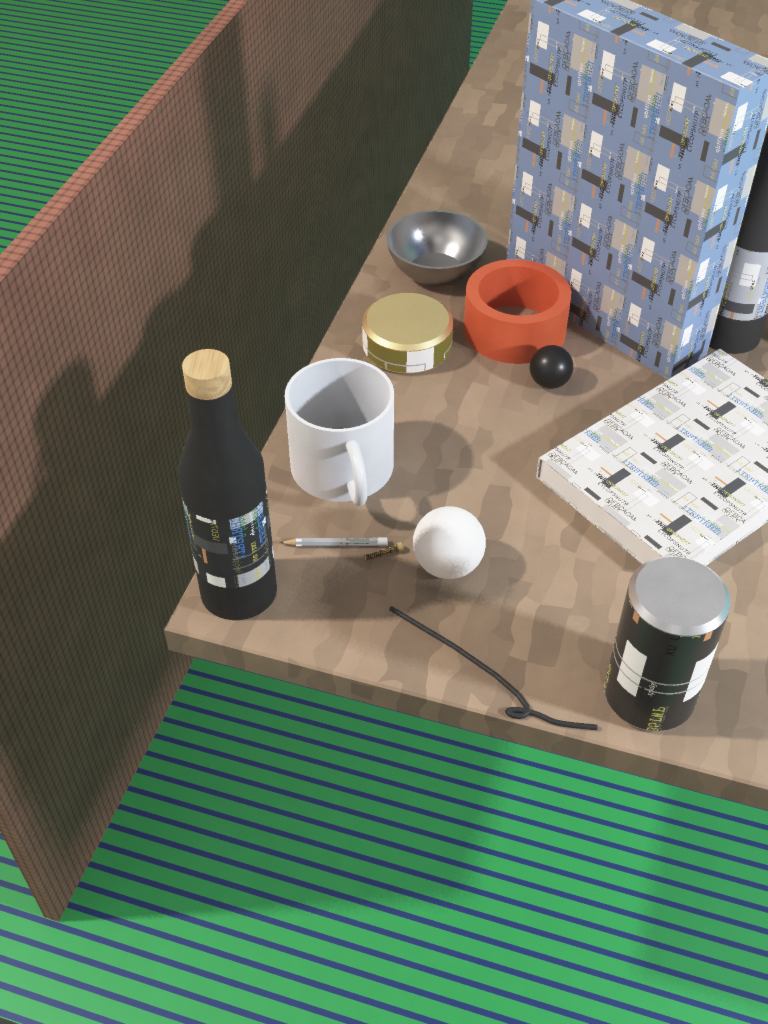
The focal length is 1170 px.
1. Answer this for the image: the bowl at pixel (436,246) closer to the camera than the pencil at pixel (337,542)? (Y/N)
N
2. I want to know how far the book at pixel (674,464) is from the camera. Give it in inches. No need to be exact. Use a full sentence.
The camera sees the book at pixel (674,464) at a depth of 38 inches.
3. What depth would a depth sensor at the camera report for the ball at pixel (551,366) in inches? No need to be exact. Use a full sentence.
The ball at pixel (551,366) appears at a camera distance of 41 inches.
